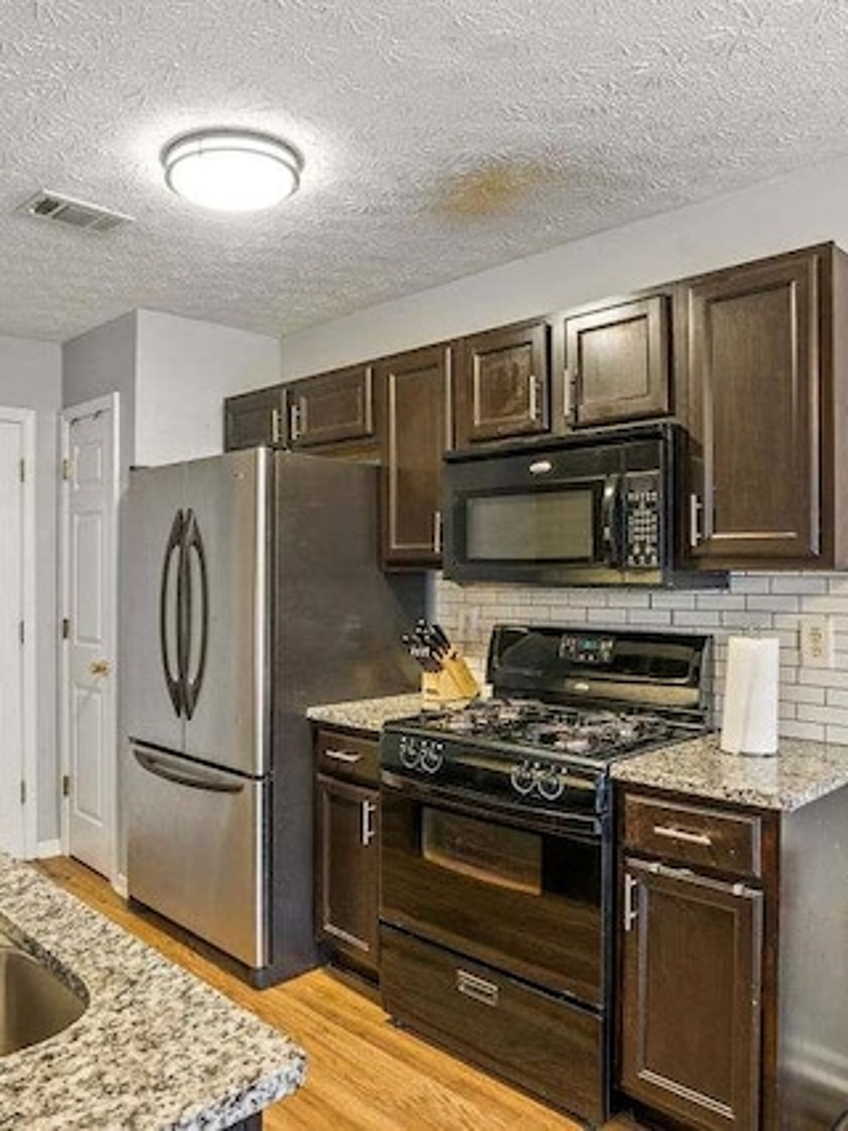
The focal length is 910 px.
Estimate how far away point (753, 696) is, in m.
2.311
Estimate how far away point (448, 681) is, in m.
3.207
